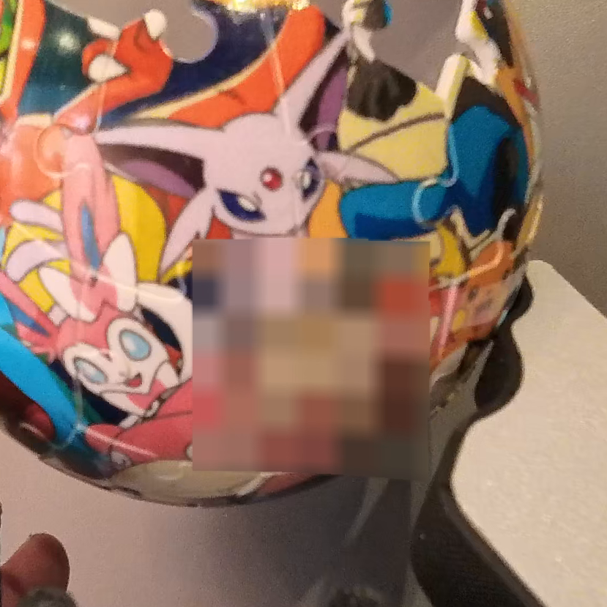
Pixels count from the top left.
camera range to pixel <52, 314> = 3 inches
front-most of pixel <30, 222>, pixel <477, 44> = pixel <30, 222>
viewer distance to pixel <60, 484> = 8 inches
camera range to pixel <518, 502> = 3 inches
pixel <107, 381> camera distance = 3 inches
